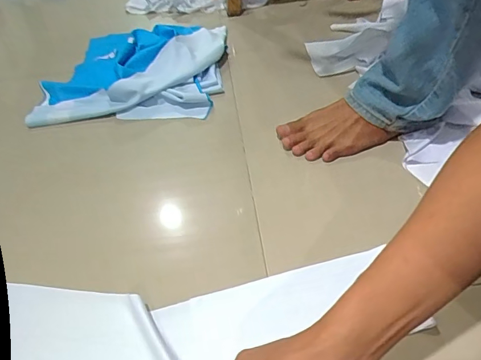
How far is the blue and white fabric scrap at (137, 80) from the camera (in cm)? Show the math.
Opposite edges: (40, 82), (216, 71)
Real size ≈ 33.8 cm
Size in the image = sqrt((216 - 40)^2 + (82 - 71)^2) = 176 px
Focal length ≈ 420 px
Distance from the camera = focal length * real size / size in the image = 420 * 33.8 / 176 = 80.7 cm
